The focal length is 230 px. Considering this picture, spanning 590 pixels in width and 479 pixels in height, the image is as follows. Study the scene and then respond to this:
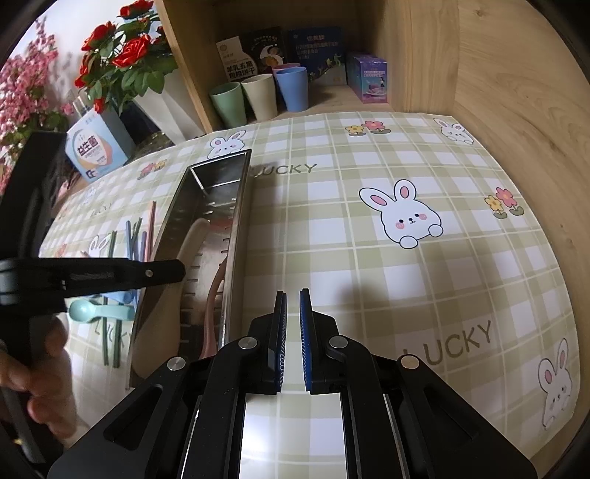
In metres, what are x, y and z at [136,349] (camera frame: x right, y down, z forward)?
(-0.125, 0.085, 0.139)

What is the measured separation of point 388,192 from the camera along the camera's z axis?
0.242 meters

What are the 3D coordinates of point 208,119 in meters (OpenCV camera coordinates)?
(-0.173, -0.262, 0.405)

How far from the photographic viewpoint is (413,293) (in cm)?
17.1

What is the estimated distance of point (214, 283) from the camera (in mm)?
207

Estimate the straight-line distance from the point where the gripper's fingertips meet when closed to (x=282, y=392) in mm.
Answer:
76

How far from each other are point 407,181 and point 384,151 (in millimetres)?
71

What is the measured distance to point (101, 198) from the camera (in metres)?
0.406

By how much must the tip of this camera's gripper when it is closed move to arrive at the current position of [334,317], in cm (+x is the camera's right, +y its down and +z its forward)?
(3.4, 2.2, 4.4)

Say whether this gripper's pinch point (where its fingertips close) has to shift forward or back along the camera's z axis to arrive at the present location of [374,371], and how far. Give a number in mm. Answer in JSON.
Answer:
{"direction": "back", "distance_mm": 66}

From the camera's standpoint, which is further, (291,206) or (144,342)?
(291,206)

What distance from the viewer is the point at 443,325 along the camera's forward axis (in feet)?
0.485

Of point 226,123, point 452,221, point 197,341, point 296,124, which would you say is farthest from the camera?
point 226,123

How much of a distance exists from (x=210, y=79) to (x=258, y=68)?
0.502ft

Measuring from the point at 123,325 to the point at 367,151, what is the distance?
388mm

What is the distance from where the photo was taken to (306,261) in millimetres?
209

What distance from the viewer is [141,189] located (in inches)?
14.28

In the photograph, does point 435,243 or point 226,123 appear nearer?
point 435,243

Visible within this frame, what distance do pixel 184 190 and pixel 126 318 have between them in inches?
6.74

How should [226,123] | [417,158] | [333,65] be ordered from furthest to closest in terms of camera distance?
[333,65] → [226,123] → [417,158]

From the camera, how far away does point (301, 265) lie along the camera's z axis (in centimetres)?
20.7

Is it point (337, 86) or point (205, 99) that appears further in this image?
point (337, 86)

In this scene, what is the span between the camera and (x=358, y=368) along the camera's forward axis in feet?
0.214

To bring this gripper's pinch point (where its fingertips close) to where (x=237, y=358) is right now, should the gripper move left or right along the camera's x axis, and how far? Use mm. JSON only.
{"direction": "left", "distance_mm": 19}

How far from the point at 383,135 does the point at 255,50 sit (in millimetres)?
420

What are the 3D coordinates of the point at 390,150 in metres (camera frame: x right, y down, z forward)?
(0.146, -0.139, 0.291)

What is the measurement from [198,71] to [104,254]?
395mm
